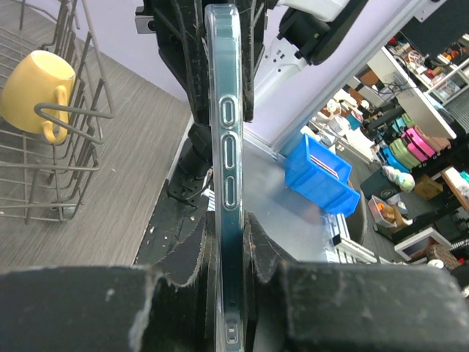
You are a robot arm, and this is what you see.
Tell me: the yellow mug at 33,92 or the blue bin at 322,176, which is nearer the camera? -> The nearer one is the yellow mug.
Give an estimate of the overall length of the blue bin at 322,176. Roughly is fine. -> That's around 26 centimeters.
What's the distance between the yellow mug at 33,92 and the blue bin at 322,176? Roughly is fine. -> About 69 centimeters, straight-line.
